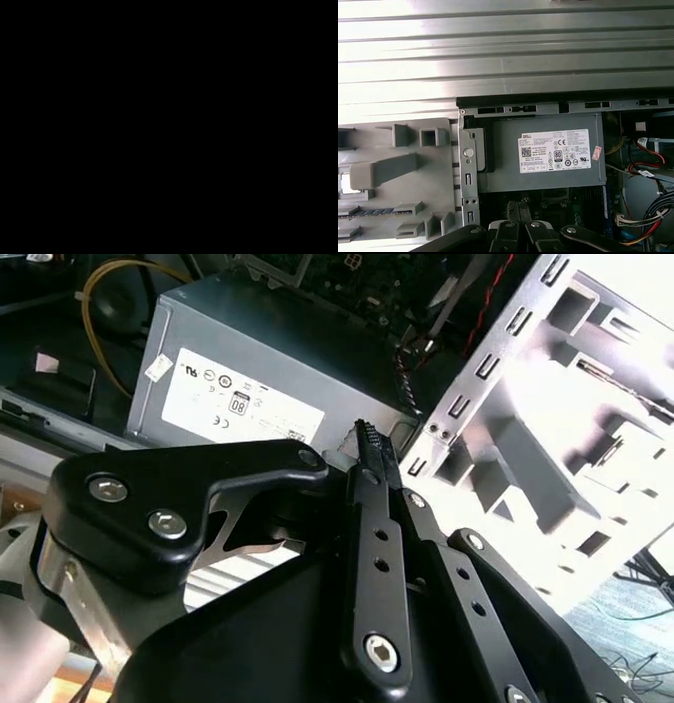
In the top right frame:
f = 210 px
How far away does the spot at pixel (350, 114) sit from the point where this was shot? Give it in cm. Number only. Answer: 38.1
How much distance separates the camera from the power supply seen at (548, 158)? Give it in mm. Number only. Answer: 225
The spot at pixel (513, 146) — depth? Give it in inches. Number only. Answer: 8.8
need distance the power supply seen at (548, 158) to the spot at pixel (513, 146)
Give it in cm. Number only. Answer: 4.0
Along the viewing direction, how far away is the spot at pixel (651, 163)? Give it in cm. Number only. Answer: 31.3
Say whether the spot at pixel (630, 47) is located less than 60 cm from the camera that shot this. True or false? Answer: True
